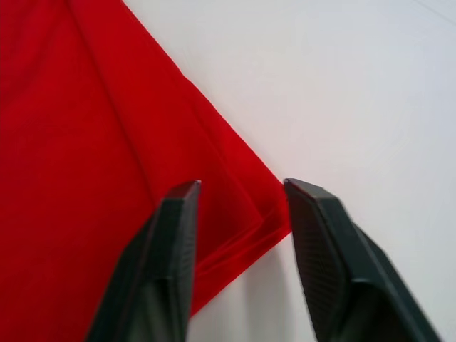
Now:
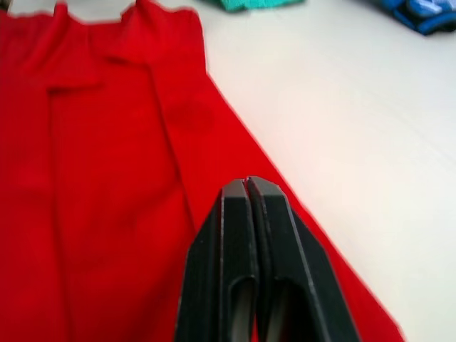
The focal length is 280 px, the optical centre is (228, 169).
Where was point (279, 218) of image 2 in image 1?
on the gripper
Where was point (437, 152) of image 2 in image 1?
out of view
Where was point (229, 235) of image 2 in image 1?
on the gripper
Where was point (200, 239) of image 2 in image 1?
on the gripper
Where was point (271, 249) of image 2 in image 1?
on the gripper
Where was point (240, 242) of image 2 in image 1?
on the gripper
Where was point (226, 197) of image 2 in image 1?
on the gripper
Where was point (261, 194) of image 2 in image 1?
on the gripper
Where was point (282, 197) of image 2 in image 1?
on the gripper
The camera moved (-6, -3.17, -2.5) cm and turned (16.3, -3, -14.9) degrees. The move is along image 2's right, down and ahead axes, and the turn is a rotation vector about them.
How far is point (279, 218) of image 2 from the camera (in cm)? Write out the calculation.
Match in image 1: it moves with the camera, so can't triangulate
Depth by eye ≈ 6.7 cm
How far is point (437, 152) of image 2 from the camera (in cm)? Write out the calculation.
Match in image 1: out of view, so can't triangulate
Depth by eye ≈ 26.9 cm
